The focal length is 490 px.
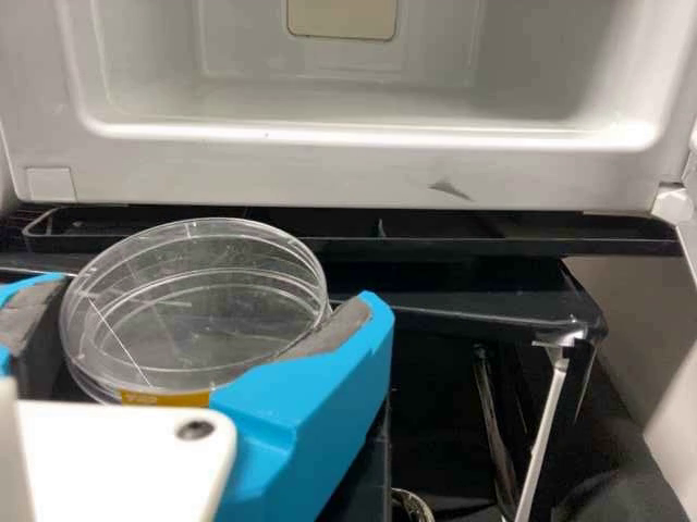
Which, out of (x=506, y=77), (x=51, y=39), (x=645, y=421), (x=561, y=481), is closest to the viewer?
(x=51, y=39)

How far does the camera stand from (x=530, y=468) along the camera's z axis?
26.8 cm

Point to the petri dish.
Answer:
(207, 310)

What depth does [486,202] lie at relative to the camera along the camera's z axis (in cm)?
24.7

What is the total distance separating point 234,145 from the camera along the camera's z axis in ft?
0.731

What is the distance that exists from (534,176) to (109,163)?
201 mm

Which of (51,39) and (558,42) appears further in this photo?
(558,42)

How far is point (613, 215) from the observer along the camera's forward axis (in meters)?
0.266

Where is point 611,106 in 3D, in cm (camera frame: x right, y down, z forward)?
(14.6, -8.5, 27.2)

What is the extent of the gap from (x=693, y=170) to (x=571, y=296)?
7.8 cm

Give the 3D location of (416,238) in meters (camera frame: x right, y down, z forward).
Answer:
(0.034, -0.010, 0.238)

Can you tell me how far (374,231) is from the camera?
25.1cm

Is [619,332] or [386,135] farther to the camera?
[619,332]

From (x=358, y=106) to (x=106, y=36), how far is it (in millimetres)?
166

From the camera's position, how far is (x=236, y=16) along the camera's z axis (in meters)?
0.444

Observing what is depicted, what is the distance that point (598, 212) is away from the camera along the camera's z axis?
0.258m

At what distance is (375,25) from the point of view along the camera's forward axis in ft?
1.513

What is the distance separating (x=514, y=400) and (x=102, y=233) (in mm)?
276
